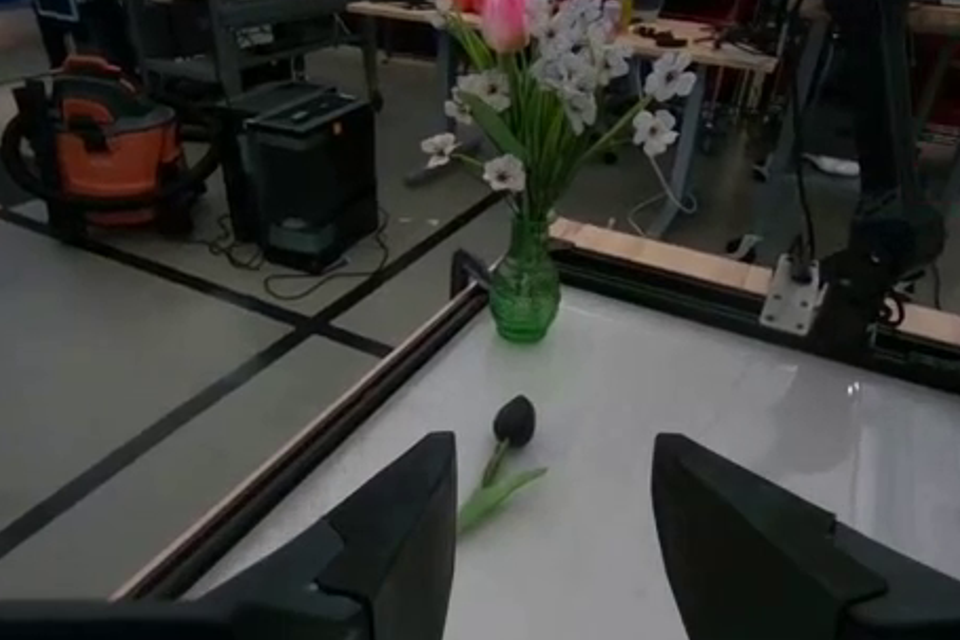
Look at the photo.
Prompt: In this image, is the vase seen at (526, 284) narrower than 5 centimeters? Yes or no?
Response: No.

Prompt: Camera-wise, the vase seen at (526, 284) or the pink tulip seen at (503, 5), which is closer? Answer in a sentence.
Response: Between the vase seen at (526, 284) and the pink tulip seen at (503, 5), the lens is nearest to the pink tulip.

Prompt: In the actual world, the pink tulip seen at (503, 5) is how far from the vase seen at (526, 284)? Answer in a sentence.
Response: The segment joining the pink tulip seen at (503, 5) and the vase seen at (526, 284) has a length of 25.8 centimeters.

